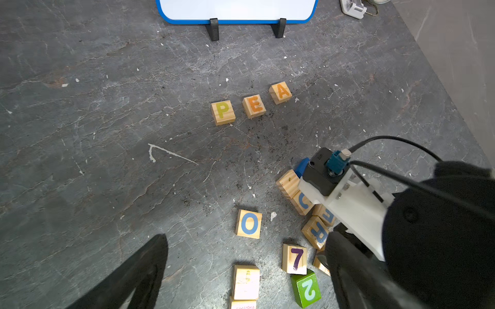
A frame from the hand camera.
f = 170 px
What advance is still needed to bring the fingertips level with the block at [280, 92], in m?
0.245

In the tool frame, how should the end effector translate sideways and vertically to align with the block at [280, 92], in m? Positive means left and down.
(-0.059, -0.032)

